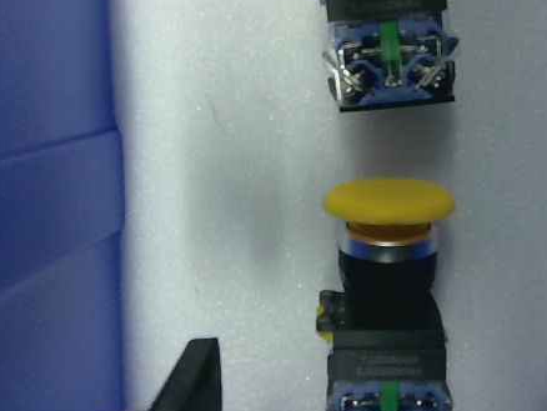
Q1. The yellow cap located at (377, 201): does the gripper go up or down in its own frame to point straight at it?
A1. up

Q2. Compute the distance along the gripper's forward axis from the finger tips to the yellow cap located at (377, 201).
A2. 1.4 centimeters

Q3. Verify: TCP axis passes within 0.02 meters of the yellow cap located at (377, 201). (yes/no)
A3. no

